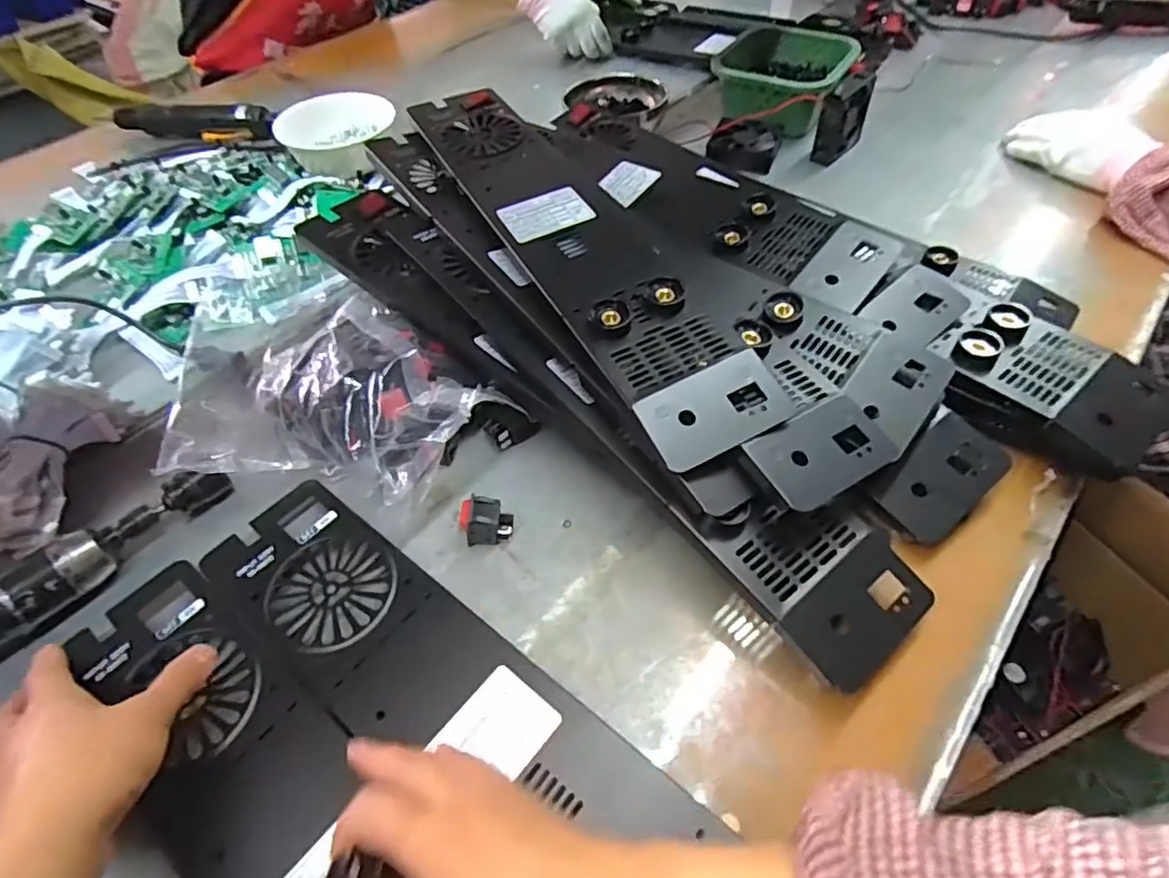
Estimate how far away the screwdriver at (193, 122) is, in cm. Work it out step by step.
Edge pixels: (113, 122), (272, 122)
Physical size parallel to the image plane ≈ 21.7 cm
Apparent size = 272 − 113 = 159 px
Focal length ≈ 640 px
Distance = focal length × physical size / apparent size = 640 × 21.7 / 159 = 87.3 cm
